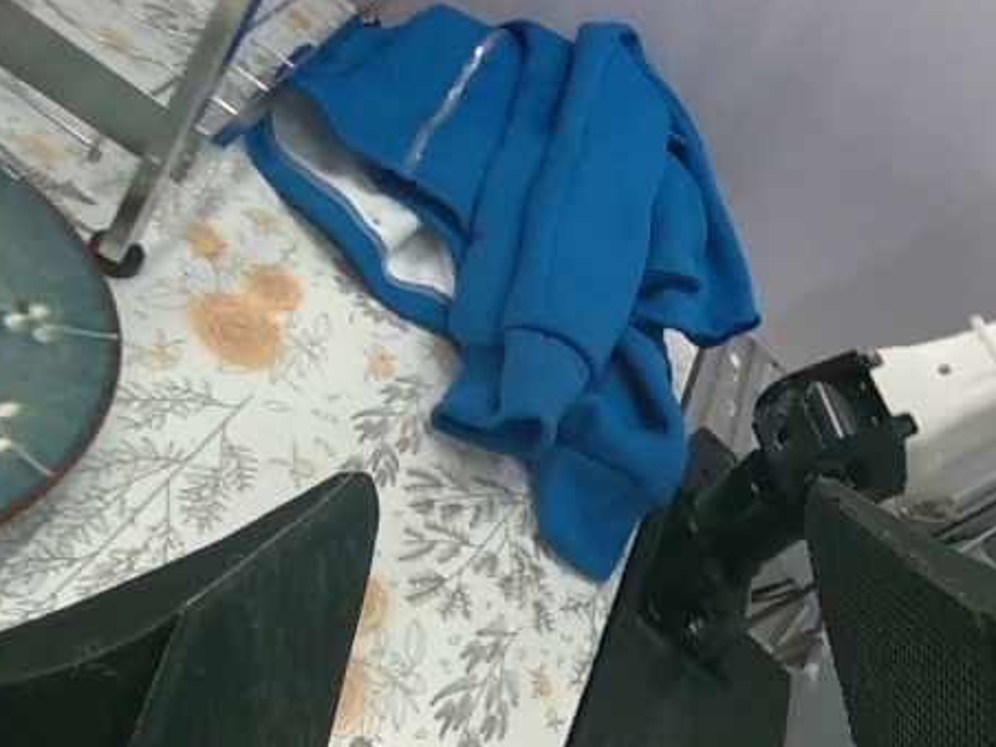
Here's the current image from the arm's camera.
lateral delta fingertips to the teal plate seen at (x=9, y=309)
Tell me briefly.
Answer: Best guess: 21.7 centimetres to the left.
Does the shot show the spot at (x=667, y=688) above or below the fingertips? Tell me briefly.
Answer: The spot at (x=667, y=688) appears below the fingertips in the shot.
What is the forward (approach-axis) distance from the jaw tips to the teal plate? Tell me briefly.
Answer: Estimated 14.3 centimetres.
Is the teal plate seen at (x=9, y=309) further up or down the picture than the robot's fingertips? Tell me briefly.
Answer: In the picture, the teal plate seen at (x=9, y=309) appears further up.
